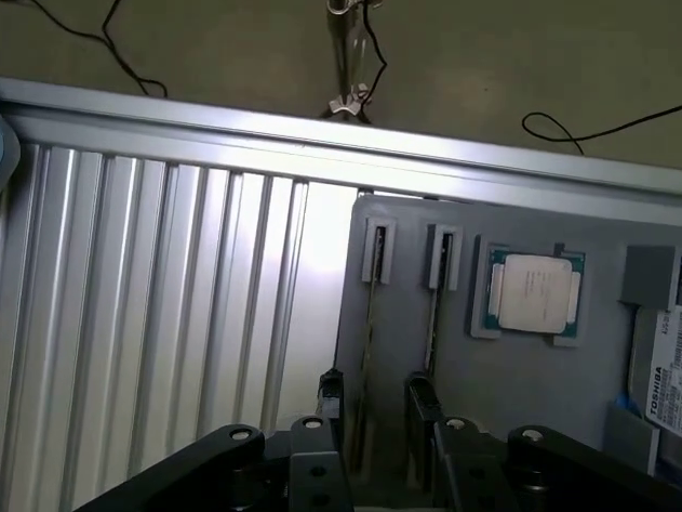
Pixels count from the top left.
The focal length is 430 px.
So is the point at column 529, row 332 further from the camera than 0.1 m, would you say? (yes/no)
yes
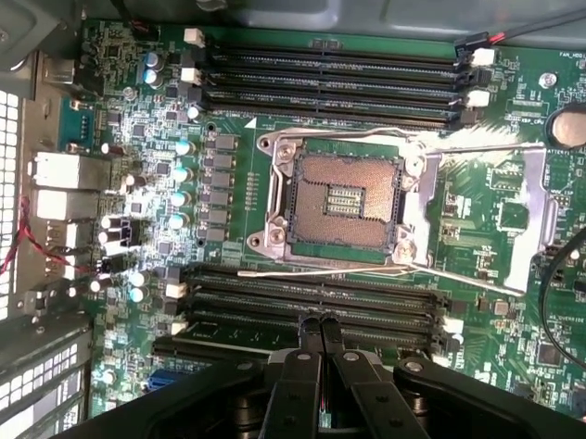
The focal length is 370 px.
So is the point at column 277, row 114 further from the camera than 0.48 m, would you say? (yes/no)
no
